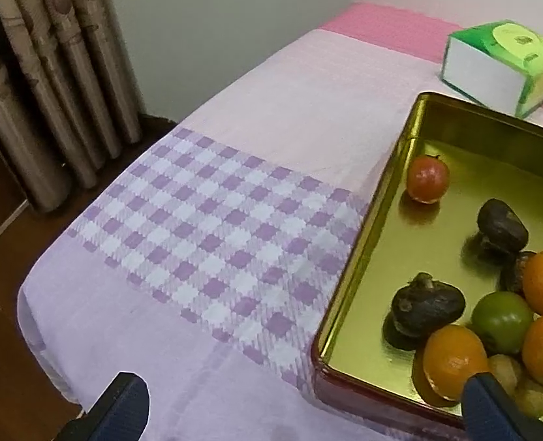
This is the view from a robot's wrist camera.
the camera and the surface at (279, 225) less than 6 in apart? nope
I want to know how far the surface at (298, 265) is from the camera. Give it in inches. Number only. 9.8
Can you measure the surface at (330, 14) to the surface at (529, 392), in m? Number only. 0.621
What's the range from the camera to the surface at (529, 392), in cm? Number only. 16.2
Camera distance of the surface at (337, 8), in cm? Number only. 59.0
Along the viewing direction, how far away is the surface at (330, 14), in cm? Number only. 60.4
